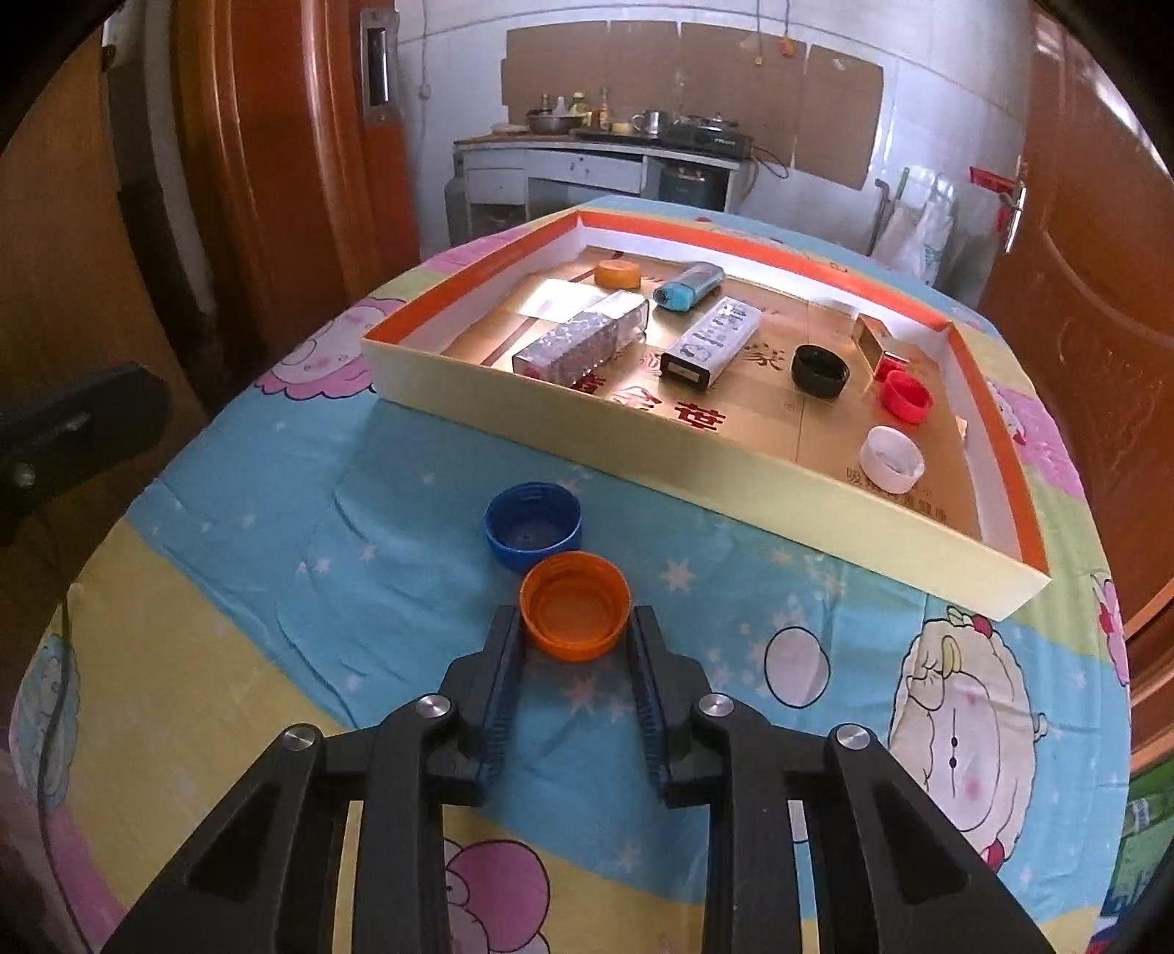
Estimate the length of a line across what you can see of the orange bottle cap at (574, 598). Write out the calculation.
Physical size ~ 3.1 cm
Edge pixels: (560, 552), (593, 659)
Apparent size = sqrt((593 - 560)**2 + (659 - 552)**2) = 112 px
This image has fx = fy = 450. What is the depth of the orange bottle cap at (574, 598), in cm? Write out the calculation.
Distance = focal length * physical size / apparent size = 450 * 3.1 / 112 = 12.5 cm
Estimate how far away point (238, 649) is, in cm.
11.1
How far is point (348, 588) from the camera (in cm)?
13.0
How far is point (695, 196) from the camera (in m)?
1.375
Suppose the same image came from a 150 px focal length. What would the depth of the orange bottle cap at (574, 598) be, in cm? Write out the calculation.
Distance = focal length * physical size / apparent size = 150 * 3.1 / 112 = 4.2 cm
